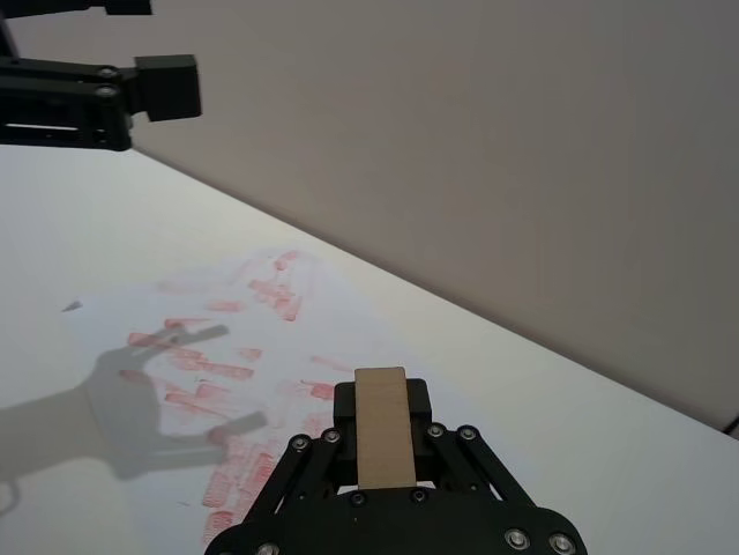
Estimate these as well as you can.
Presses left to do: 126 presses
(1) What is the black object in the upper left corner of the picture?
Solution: Part of another robotic gripper
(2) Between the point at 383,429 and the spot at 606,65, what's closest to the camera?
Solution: point at 383,429
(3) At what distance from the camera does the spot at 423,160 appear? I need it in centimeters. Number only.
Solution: 38.8
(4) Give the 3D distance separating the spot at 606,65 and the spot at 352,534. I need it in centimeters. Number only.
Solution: 32.1
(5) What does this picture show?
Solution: A black gripper holds a tan block over a white surface with a red-marked sheet of paper, while part of another black robotic gripper shows at the upper left.
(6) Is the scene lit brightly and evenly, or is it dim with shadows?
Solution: It is rather dim, with a clear shadow cast across the left side.
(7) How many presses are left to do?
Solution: There are 126 presses left to do.
